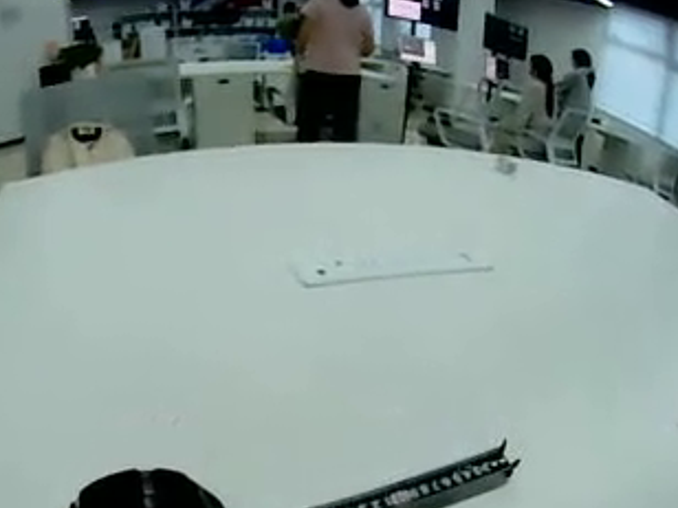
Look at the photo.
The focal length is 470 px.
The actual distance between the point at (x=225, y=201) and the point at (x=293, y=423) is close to 46.4 centimeters.
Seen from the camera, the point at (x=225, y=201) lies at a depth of 73.0 centimeters.
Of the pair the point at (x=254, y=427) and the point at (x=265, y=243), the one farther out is the point at (x=265, y=243).
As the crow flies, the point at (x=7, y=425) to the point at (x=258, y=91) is 335.8 centimeters.
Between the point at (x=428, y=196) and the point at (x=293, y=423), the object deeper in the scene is the point at (x=428, y=196).
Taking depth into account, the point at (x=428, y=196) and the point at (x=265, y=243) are 38.1 centimeters apart.
